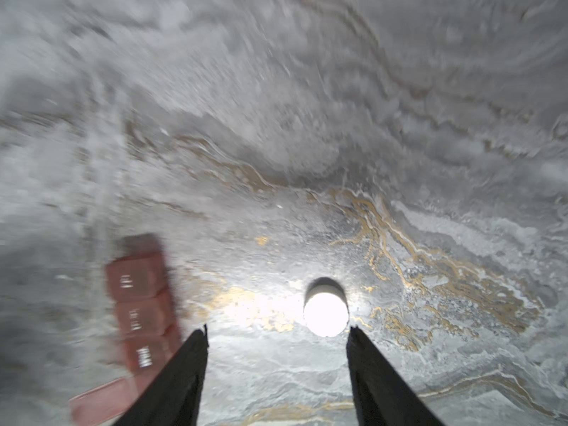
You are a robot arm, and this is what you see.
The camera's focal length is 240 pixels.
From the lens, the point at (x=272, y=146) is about 16.7 cm away.
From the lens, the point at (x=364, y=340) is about 8.5 cm away.
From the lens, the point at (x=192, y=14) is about 16.1 cm away.
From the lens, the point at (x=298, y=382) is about 19.3 cm away.
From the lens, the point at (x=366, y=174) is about 16.1 cm away.
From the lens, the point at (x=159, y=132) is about 17.7 cm away.
